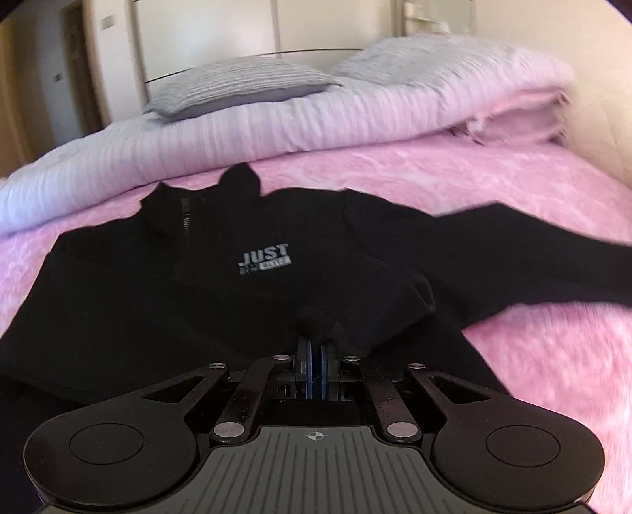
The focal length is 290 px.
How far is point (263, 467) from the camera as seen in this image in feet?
0.153

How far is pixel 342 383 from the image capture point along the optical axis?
90mm

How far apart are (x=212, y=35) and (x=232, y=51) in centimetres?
18.1

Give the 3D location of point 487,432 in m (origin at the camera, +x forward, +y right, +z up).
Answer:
(0.052, 0.038, -0.035)

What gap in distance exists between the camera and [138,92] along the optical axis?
1358 mm

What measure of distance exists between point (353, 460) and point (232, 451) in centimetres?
2.4

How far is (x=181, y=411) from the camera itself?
60mm

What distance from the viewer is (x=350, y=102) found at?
0.443 meters

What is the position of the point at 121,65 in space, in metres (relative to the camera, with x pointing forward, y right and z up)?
(1.199, -1.302, 1.368)

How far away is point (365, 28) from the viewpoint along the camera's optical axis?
4.475ft

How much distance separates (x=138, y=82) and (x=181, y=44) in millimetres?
370

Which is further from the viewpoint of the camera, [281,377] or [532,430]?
[281,377]

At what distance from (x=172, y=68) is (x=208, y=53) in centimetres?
25.0

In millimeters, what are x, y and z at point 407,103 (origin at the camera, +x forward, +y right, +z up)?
(467, 162, 321)

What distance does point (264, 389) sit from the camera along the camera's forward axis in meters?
0.074

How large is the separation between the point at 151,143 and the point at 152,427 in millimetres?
467

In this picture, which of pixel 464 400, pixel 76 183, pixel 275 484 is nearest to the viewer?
pixel 275 484

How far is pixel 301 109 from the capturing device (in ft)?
1.392

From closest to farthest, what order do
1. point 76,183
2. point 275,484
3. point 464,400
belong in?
point 275,484, point 464,400, point 76,183

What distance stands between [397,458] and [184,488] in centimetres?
4.2

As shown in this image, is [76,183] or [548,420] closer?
[548,420]

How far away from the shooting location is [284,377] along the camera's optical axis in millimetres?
91
